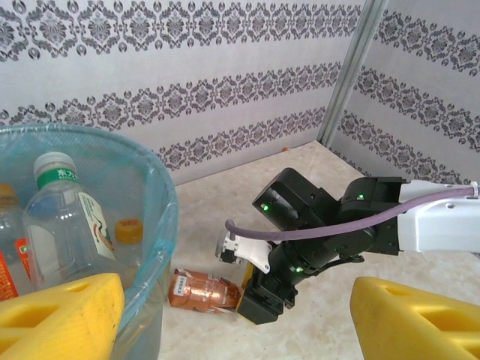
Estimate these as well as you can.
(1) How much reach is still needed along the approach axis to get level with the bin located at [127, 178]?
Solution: Still 21.8 cm.
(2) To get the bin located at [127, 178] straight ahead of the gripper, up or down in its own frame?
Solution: It's down.
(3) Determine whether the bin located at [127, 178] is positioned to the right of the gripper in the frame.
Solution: no
